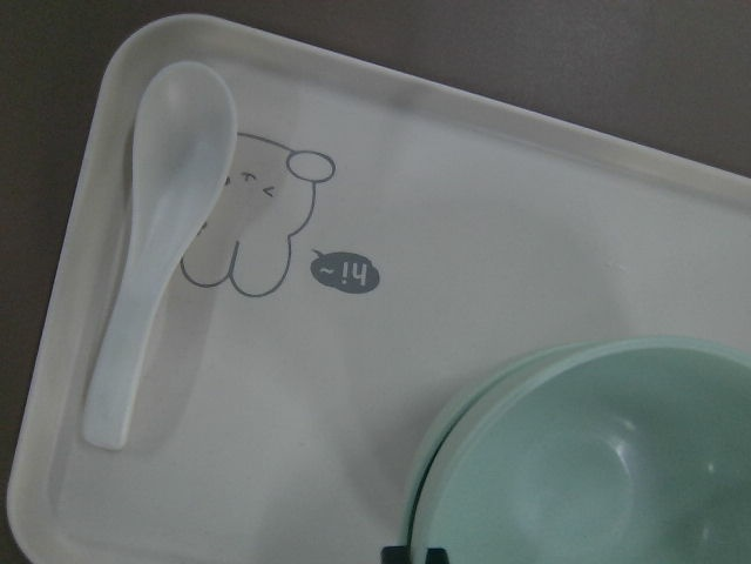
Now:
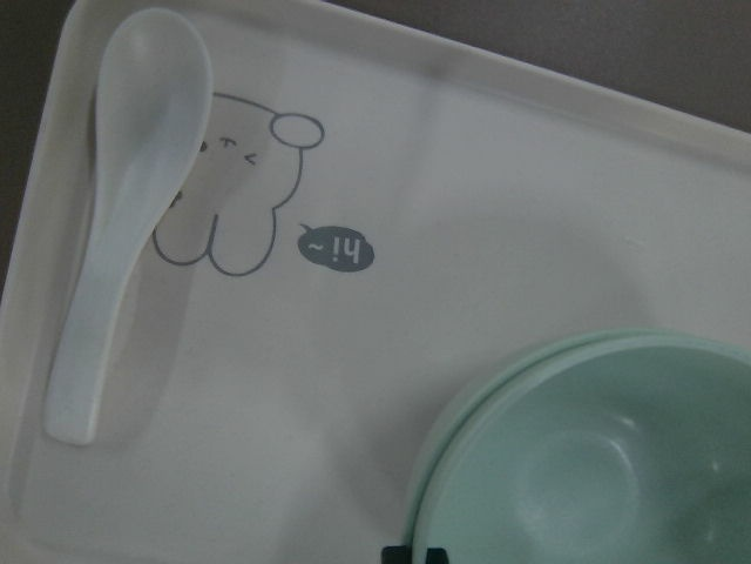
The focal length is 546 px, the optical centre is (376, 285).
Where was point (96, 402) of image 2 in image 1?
[129, 410]
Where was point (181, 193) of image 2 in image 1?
[207, 223]
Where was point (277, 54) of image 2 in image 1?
[293, 98]
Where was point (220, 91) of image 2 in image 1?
[242, 131]
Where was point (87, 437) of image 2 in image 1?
[120, 442]
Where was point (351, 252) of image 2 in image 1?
[359, 275]
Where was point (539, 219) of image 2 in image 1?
[529, 245]
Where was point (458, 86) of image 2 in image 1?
[456, 125]
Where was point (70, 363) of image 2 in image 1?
[107, 375]
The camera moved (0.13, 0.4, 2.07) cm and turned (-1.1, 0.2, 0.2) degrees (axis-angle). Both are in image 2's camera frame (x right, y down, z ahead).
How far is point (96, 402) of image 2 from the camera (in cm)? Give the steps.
Same point in image 1: (129, 410)
Lens distortion: small
With the camera's turn undone = (129, 410) rotated by (1.1, -0.2, -0.2) degrees = (128, 400)
Disparity in x = 128 - 96 = 32 px
Pixels from centre = 128 - 376 = -248 px
Depth = (focal length * move right - pixels from centre * move ahead) / disparity = (546 * 0.13 - (-248) * 2.07) / 32 = (70.98 - (-513.36)) / 32 = 584.34 / 32 = 18.3 cm
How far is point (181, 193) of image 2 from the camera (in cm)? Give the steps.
Same point in image 1: (207, 223)
Lens distortion: small
With the camera's turn undone = (207, 223) rotated by (1.1, -0.2, -0.2) degrees = (204, 213)
Disparity in x = 204 - 181 = 23 px
Pixels from centre = 204 - 376 = -172 px
Depth = (focal length * move right - pixels from centre * move ahead) / disparity = (546 * 0.13 - (-172) * 2.07) / 23 = (70.98 - (-356.04)) / 23 = 427.02 / 23 = 18.6 cm
